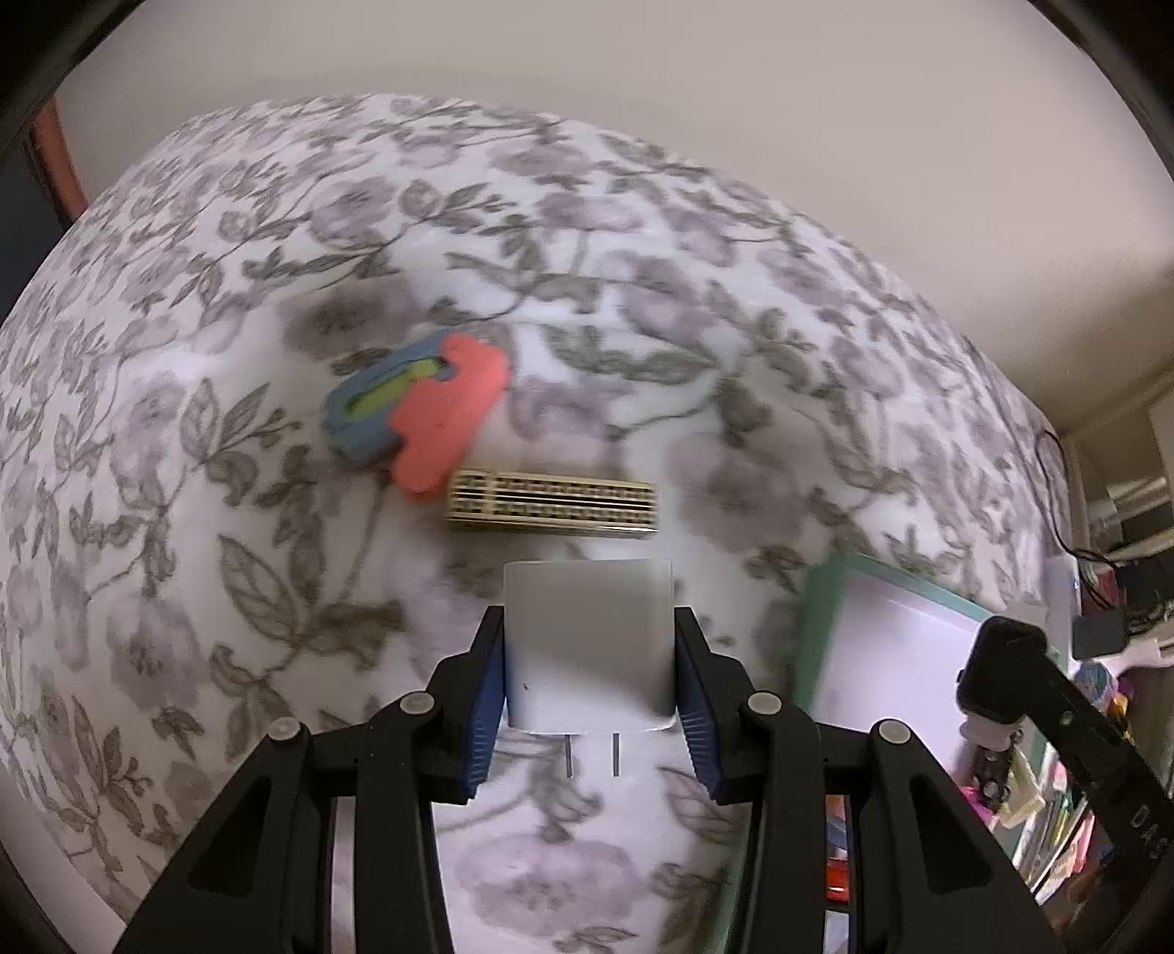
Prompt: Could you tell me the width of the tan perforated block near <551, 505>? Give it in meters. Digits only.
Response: 0.023

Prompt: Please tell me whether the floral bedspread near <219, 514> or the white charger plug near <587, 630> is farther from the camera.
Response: floral bedspread

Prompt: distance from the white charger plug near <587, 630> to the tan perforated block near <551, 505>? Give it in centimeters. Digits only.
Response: 7.4

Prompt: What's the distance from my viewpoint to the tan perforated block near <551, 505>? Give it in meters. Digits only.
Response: 0.169

